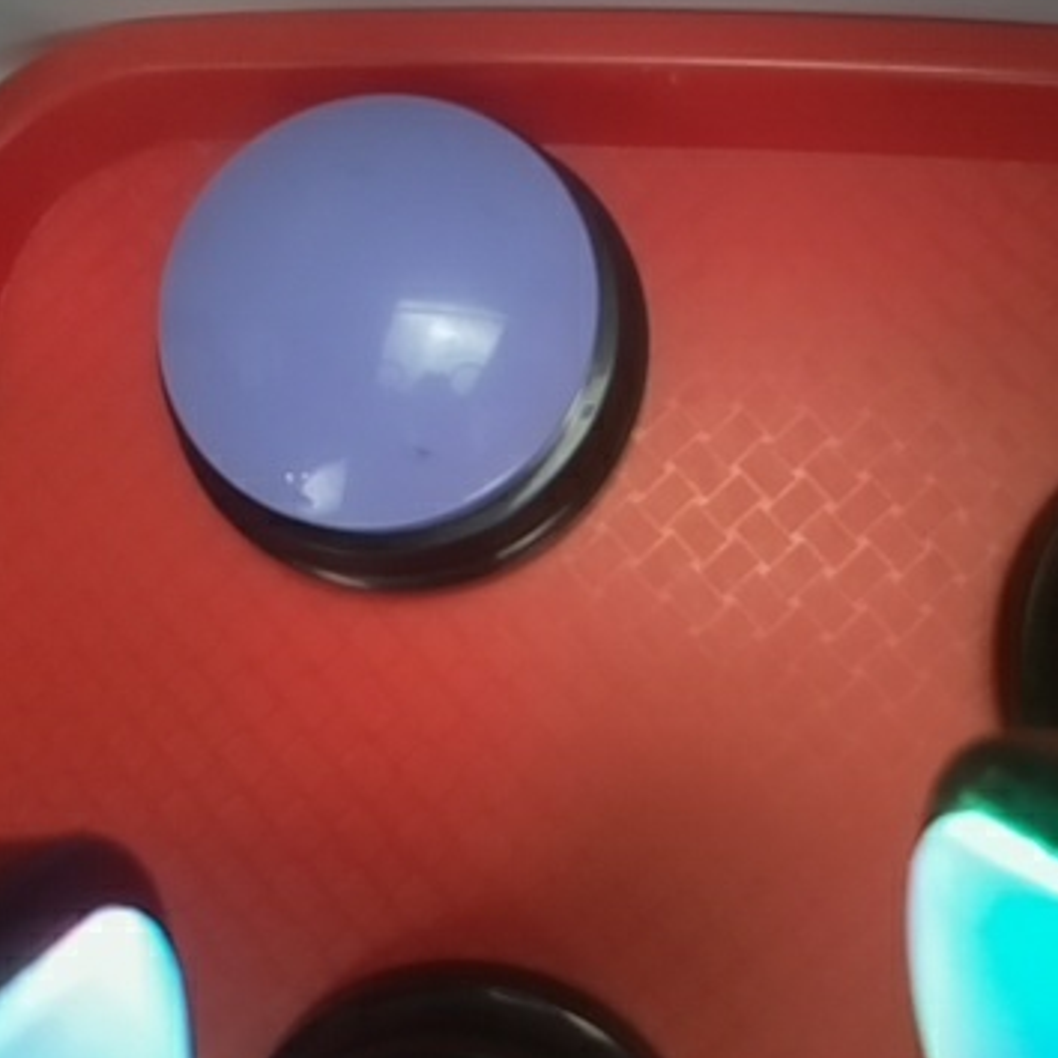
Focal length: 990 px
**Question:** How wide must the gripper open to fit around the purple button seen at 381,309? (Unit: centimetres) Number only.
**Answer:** 7.3

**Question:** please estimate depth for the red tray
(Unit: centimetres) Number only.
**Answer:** 18.4

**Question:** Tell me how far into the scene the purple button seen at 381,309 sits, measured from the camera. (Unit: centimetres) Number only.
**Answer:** 15.8

